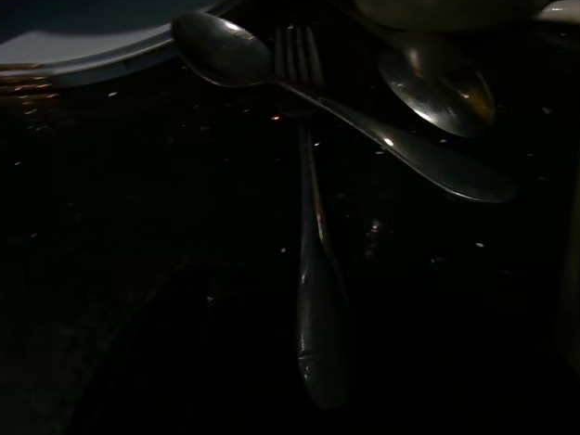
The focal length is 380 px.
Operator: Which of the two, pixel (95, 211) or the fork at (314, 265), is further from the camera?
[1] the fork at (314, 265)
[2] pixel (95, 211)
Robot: [2] pixel (95, 211)
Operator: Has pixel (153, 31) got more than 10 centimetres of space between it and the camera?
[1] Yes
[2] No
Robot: [1] Yes
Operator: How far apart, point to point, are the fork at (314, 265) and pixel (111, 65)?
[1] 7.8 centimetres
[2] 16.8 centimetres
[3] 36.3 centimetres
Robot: [2] 16.8 centimetres
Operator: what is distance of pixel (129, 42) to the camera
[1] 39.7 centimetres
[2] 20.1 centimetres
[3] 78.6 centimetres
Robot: [2] 20.1 centimetres
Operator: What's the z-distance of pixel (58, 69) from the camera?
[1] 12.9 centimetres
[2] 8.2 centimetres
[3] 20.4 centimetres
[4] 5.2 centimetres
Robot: [3] 20.4 centimetres
